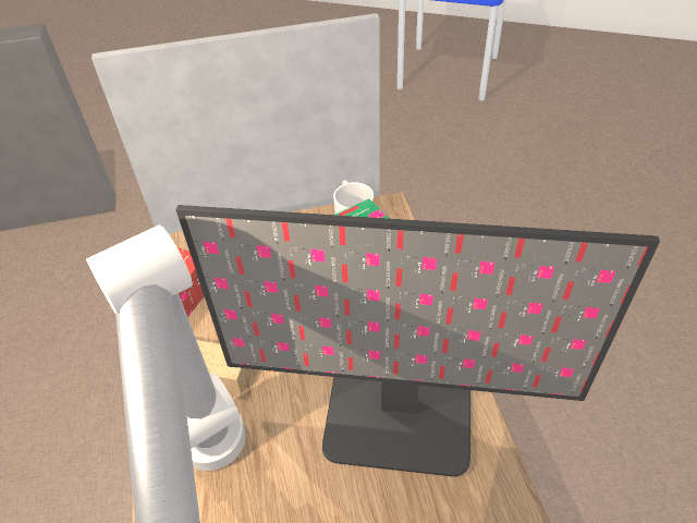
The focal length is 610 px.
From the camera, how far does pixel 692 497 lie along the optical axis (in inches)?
60.25

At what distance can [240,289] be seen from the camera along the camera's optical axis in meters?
0.762

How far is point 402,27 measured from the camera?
262.7 centimetres

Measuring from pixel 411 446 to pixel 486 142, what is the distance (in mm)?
1872

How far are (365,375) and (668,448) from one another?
116.1 cm

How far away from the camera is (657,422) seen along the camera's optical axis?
1.671 m

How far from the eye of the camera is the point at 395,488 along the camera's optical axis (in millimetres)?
880

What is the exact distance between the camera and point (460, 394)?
3.174 ft

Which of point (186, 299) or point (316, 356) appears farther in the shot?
point (186, 299)

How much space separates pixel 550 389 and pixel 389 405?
0.243 meters

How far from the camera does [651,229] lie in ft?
7.118

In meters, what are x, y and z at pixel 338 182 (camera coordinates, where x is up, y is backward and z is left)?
(0.203, -1.579, 0.027)

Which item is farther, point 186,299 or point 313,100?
point 313,100

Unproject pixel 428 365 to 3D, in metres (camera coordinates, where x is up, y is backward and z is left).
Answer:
(-0.141, -0.829, -0.108)

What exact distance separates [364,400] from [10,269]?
170.9 cm

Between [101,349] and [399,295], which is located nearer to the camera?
[399,295]

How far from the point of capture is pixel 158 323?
24.71 inches
